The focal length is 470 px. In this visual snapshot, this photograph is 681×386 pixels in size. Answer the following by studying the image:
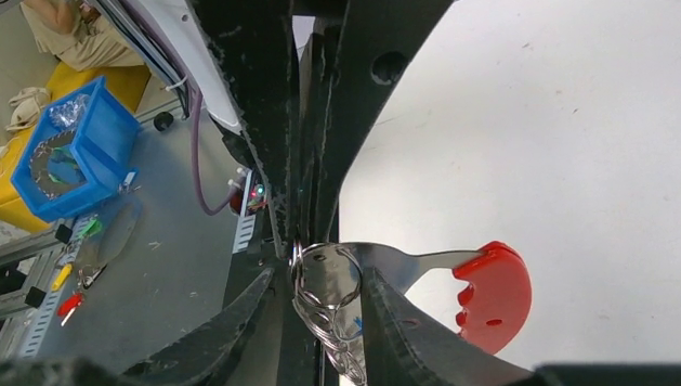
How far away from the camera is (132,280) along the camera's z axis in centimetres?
65.4

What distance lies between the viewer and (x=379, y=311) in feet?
0.34

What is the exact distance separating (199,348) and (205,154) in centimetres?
72.3

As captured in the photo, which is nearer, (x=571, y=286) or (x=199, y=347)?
(x=199, y=347)

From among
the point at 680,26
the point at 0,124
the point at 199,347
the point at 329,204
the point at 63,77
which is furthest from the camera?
the point at 63,77

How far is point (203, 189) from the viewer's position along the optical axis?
714 millimetres

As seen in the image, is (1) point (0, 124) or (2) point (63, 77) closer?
(1) point (0, 124)

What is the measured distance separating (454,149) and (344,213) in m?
0.14

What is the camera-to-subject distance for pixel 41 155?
82.6 cm

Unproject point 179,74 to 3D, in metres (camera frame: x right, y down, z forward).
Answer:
(-0.293, -0.214, 0.851)

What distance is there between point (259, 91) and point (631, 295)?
1.223ft

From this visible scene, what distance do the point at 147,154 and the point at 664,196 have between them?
2.561 ft

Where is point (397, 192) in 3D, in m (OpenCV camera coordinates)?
(0.065, 0.000, 0.536)

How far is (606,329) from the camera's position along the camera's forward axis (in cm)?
35.8

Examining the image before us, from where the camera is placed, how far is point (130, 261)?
683mm

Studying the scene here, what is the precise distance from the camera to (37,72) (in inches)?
109.39

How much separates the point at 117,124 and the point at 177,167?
0.615 ft

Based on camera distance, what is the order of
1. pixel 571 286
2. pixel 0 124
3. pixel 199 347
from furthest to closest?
1. pixel 0 124
2. pixel 571 286
3. pixel 199 347

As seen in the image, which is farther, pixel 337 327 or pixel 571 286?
pixel 571 286

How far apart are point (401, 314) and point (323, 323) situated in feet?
0.21

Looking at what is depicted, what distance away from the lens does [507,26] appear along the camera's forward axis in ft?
2.06

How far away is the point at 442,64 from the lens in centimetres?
63.9

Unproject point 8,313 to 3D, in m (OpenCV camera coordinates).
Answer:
(-0.547, 0.198, 0.735)
